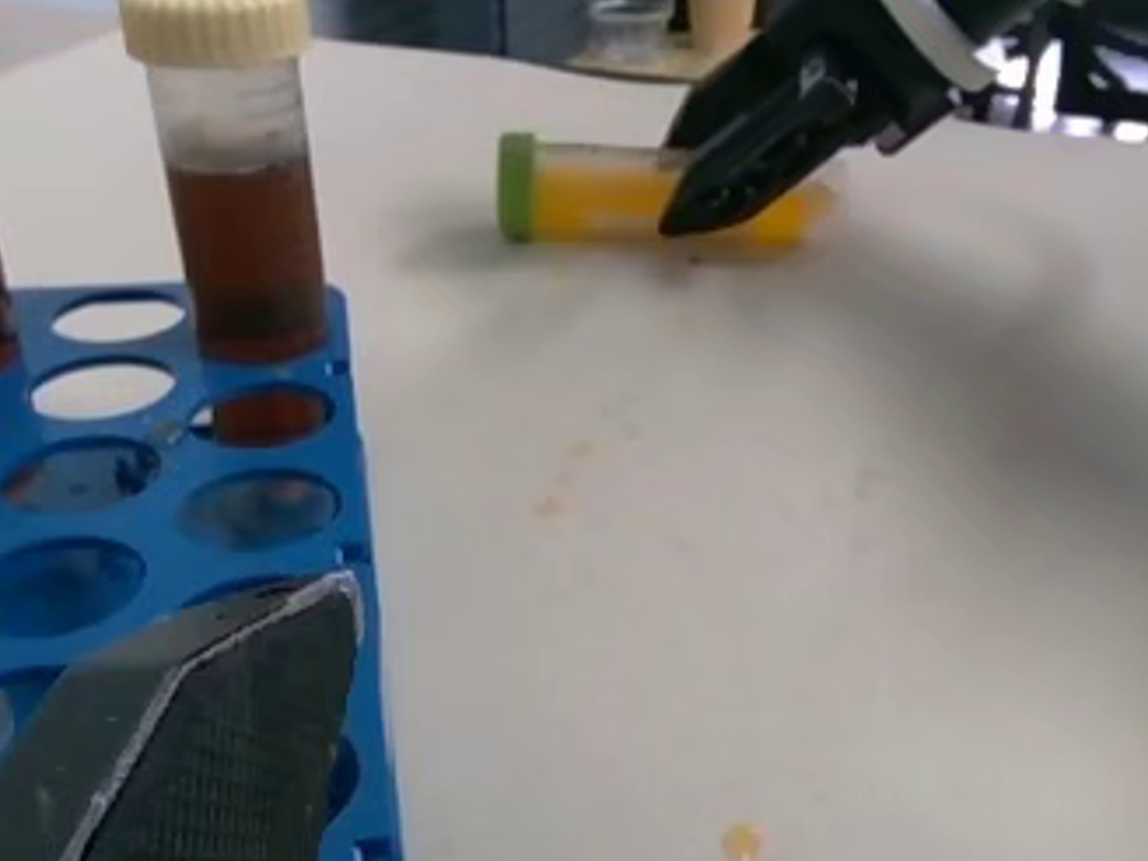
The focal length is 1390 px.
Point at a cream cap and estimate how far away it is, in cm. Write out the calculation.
Location: (190, 15)
Edges: (124, 15), (309, 15)
Apparent size = 309 - 124 = 185 px
Physical size: about 3.3 cm
Depth = focal length * physical size / apparent size = 1390 * 3.3 / 185 = 24.8 cm
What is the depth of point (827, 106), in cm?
41.8
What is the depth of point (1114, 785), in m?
0.256
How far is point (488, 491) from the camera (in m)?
0.332
